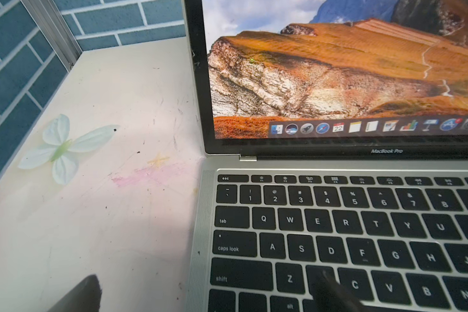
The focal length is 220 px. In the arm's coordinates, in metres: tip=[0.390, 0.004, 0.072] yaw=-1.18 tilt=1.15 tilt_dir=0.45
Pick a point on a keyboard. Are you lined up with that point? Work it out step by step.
Keyboard: at (371, 239)
Spot straight below the gripper: (216, 296)
Offset right in the picture ≈ 0.105 m
Offset up in the picture ≈ 0.029 m
Picture right, in the arm's axes = (cos(yaw), sin(yaw)) = (cos(-1.18), sin(-1.18)) = (0.381, -0.925)
Picture up, in the arm's axes = (-sin(yaw), cos(yaw)) = (0.925, 0.381)
Move = offset right × picture right + offset up × picture up = 0.105 × (0.381, -0.925) + 0.029 × (0.925, 0.381) = (0.067, -0.086) m
New position = tip + move = (0.390, 0.004) + (0.067, -0.086) = (0.457, -0.082) m
Distance to move = √(0.067² + (-0.086)²) = 0.109 m
Lined up (within 0.02 m)? 0.109 ≥ 0.02, so no
